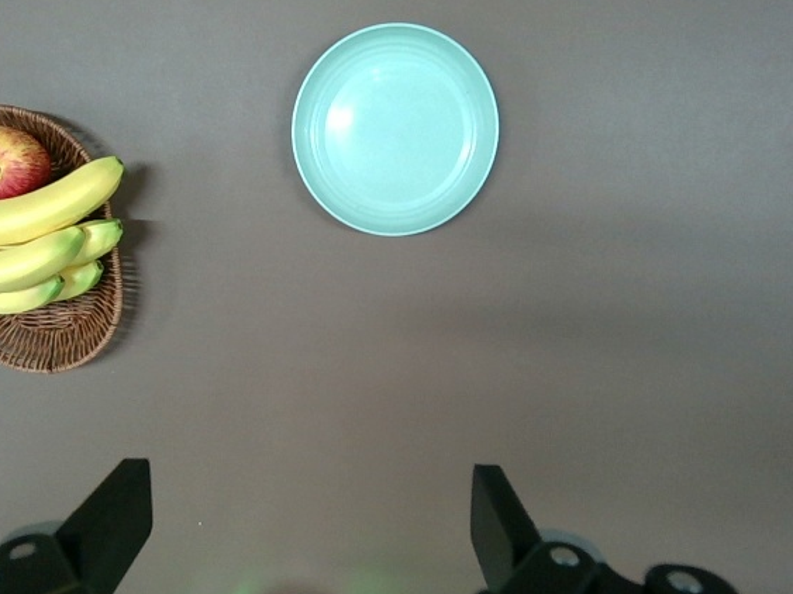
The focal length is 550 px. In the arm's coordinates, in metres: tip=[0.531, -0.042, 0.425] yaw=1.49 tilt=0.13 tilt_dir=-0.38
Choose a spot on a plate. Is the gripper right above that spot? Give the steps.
Plate: pixel (396, 113)
Where the gripper would land: (352, 263)
Gap right in the picture: about 0.046 m
Gap up in the picture: about 0.151 m
Picture right, in the arm's axes = (cos(yaw), sin(yaw)) = (cos(1.49), sin(1.49)) = (0.081, 0.997)
Picture up, in the arm's axes = (-sin(yaw), cos(yaw)) = (-0.997, 0.081)
Move = gap right * picture right + gap up * picture up = 0.046 * (0.081, 0.997) + 0.151 * (-0.997, 0.081) = (-0.147, 0.058) m
Goal = tip + move = (0.531, -0.042) + (-0.147, 0.058) = (0.384, 0.016) m
Length of the move = sqrt((-0.147)^2 + 0.058^2) = 0.158 m
Lined up (within 0.02 m)? 0.158 >= 0.02, so no
